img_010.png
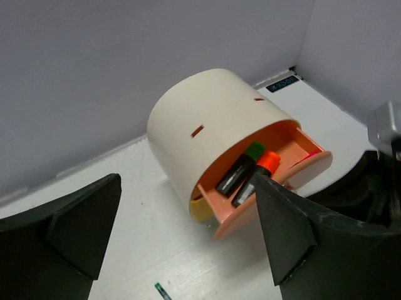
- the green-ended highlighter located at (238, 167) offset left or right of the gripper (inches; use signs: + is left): -3
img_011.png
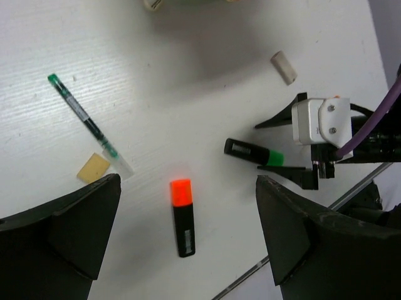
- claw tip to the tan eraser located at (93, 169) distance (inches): 7
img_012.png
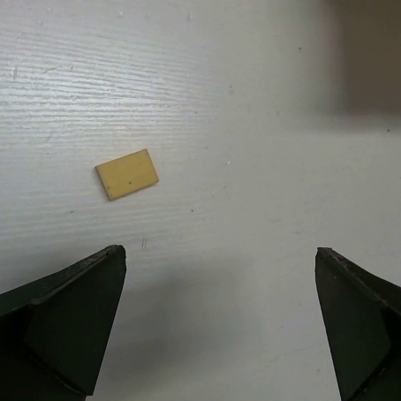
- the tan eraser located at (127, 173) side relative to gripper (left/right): left
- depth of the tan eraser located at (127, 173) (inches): 8
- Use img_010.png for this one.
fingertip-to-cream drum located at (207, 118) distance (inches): 9
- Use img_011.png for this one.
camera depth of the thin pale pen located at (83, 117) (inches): 11
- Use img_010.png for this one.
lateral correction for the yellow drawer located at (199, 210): right
